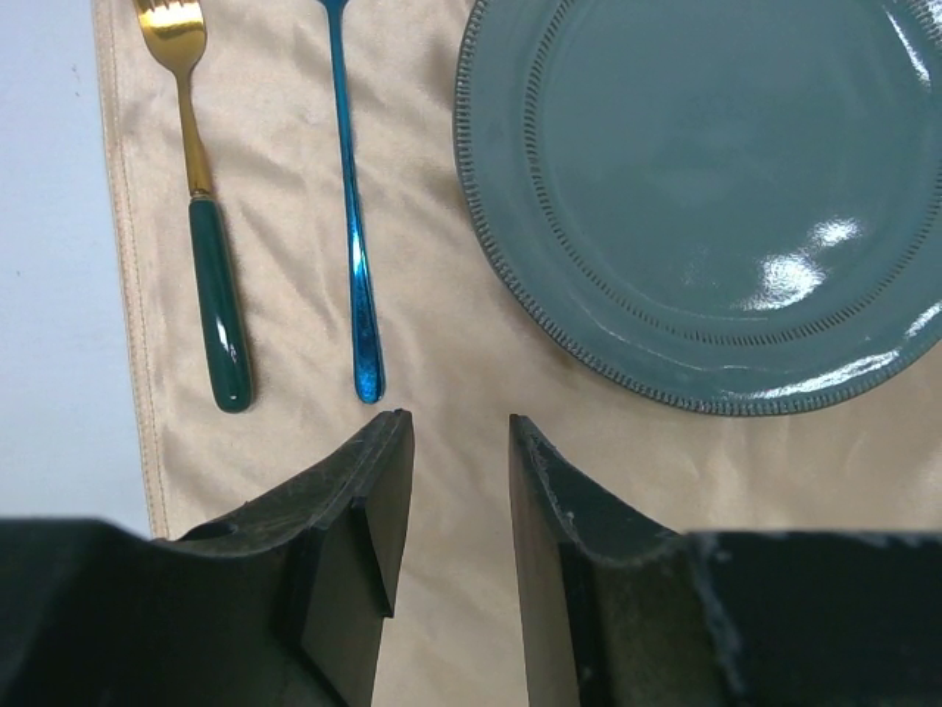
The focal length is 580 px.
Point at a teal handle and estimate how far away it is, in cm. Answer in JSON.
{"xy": [224, 335], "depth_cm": 21.5}
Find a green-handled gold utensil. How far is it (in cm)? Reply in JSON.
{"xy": [171, 36], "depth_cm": 21.7}
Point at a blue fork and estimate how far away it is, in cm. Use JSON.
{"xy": [368, 352], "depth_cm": 22.5}
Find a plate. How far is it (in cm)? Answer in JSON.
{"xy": [701, 180], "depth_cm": 22.2}
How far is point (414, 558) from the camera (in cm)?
22.9
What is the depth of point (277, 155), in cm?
22.2
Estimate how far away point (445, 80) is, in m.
0.223
